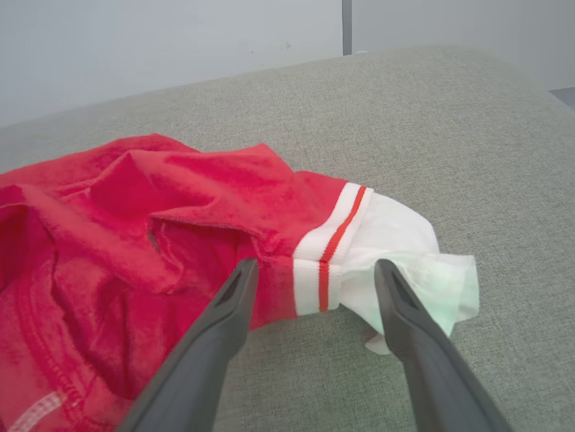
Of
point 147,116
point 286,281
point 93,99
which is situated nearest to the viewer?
point 286,281

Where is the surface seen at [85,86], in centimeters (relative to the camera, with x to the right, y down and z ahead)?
(-34.6, -22.3, 52.9)

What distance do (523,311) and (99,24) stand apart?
0.624 metres

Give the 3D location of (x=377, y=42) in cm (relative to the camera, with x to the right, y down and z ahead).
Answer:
(17.7, -34.2, 57.0)

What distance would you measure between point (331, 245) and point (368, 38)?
1.935 feet

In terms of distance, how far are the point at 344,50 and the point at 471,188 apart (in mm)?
444

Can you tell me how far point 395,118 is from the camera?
258 mm

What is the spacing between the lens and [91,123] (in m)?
0.321

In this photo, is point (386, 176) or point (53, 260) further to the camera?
point (386, 176)

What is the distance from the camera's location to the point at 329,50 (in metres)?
0.534

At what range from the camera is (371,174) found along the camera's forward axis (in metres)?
0.218

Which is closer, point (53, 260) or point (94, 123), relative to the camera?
point (53, 260)

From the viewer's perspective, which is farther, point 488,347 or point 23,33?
point 23,33

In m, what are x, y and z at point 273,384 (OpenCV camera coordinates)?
(-0.007, 0.082, 0.146)

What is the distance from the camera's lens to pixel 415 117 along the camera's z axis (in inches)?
10.13

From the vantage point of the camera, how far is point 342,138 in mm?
247

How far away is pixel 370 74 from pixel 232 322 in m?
0.319

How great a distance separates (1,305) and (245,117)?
21.6 cm

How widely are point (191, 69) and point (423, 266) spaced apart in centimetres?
54.6

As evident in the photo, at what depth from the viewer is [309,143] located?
0.810 feet

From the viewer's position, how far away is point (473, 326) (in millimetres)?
147

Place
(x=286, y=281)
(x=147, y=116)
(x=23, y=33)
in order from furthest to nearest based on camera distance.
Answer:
1. (x=23, y=33)
2. (x=147, y=116)
3. (x=286, y=281)

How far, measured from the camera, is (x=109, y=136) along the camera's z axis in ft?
0.957
